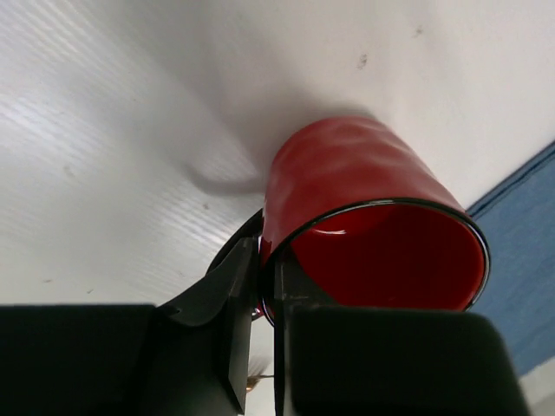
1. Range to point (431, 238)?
about 0.162 m
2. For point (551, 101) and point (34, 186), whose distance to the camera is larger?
point (551, 101)
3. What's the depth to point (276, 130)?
about 0.183 m
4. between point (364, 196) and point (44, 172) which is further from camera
point (44, 172)
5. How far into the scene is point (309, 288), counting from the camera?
about 0.093 m
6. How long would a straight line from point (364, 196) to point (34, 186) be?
about 0.155 m
